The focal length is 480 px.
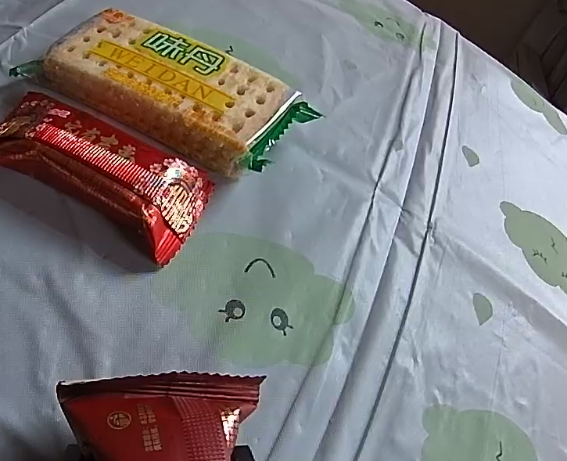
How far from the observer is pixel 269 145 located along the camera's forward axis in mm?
175

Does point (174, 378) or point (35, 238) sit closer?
point (174, 378)

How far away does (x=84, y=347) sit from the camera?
12.1cm

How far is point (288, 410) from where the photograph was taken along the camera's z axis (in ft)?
0.434

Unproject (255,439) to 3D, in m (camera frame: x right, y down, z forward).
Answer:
(-0.006, 0.057, 0.124)

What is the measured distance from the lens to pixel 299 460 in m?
0.125

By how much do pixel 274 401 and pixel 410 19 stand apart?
282 millimetres

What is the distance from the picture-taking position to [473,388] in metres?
0.161

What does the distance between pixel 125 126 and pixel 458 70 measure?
0.223 metres

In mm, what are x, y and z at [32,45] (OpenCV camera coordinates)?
(-105, -90, 186)

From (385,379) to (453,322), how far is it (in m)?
0.042

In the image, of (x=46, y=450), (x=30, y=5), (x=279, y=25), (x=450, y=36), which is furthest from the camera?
(x=450, y=36)

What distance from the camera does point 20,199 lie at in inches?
5.55

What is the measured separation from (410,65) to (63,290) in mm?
229

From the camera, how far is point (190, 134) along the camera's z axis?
0.523ft

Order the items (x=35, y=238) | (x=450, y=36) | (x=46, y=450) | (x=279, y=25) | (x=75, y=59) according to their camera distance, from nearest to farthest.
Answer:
(x=46, y=450)
(x=35, y=238)
(x=75, y=59)
(x=279, y=25)
(x=450, y=36)

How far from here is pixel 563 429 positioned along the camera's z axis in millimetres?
167

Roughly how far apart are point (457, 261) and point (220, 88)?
0.372 feet

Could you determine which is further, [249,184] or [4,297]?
[249,184]

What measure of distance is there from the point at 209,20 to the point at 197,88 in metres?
0.086

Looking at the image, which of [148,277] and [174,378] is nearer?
[174,378]

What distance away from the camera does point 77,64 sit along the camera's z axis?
0.159 meters

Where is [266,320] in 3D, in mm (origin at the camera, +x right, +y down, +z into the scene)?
(-5, 27, 146)
